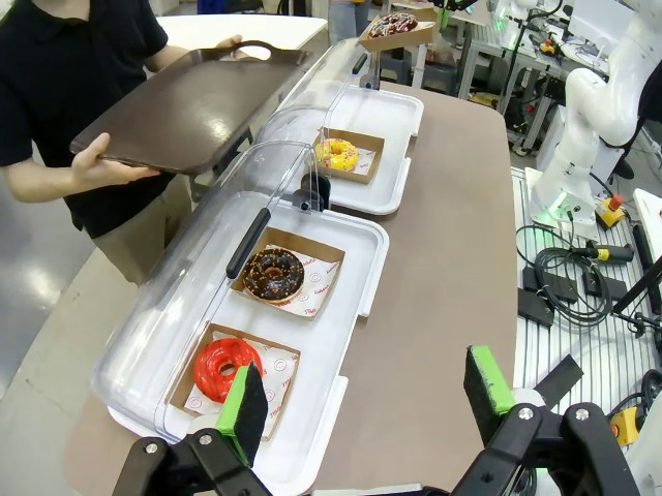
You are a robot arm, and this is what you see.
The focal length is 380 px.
Find the distance between pixel [371, 334] and pixel [344, 336].
1: 84 mm
2: 43 mm
3: 162 mm
2
How far would I have to move to get from pixel [90, 301] to pixel [523, 239] in a straight line?
1: 1162 mm
2: 1745 mm
3: 774 mm
2
Distance of pixel [598, 32] from the lens?
1: 1119 mm
2: 1615 mm
3: 2332 mm
4: 775 mm
2
From where the camera stands, is pixel [90, 301] or pixel [257, 351] closer?
1: pixel [90, 301]
2: pixel [257, 351]
2
Which has the lower depth value, pixel [344, 336] or pixel [523, 239]?
1: pixel [523, 239]
2: pixel [344, 336]
2
Could you estimate how far pixel [484, 64] is from the camera?
1: 1479 mm
2: 2818 mm
2
How far are pixel [598, 32] and pixel [484, 64] from each other?
1: 1276 mm
2: 6356 mm
3: 2179 mm
4: 3721 mm
1
